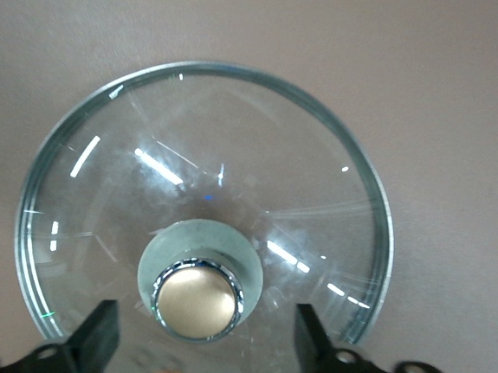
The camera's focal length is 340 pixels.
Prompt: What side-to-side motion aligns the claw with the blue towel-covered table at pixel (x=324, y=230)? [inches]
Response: No blue towel-covered table visible

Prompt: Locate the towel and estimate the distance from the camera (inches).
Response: Not in this picture

Prompt: Any copper knob in view? (Y/N)
Response: Y

Prompt: Any lid in view? (Y/N)
Response: Y

